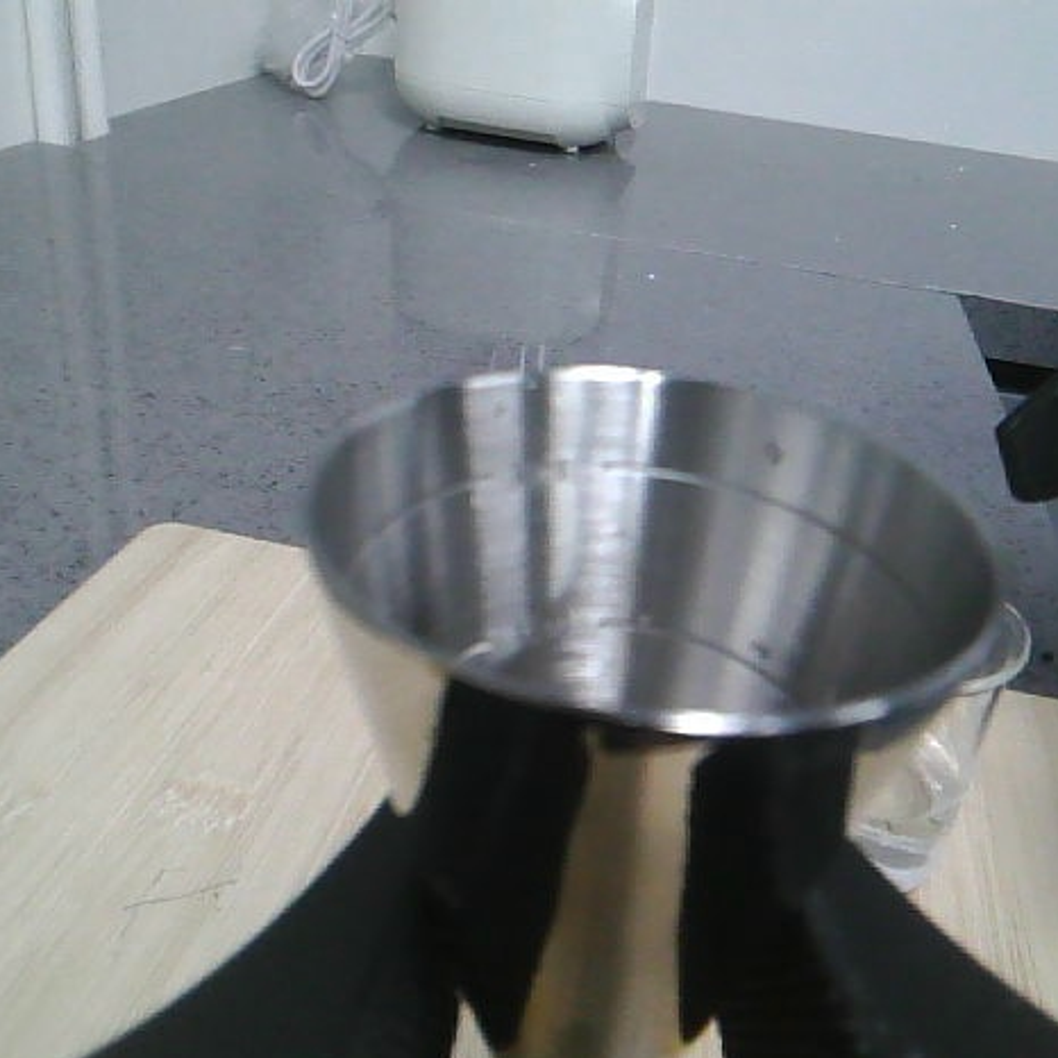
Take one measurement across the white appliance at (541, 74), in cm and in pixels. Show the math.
Actual size ≈ 21.1 cm
Edge pixels: (396, 74), (645, 74)
Apparent size = 645 - 396 = 249 px
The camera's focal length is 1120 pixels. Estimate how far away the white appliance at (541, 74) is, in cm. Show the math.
Depth = focal length × actual size / apparent size = 1120 × 21.1 / 249 = 94.9 cm
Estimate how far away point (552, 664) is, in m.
0.11
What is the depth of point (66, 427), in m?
0.42
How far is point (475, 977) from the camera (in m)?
0.09
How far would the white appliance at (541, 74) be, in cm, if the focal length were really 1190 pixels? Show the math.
Depth = focal length × actual size / apparent size = 1190 × 21.1 / 249 = 100.8 cm
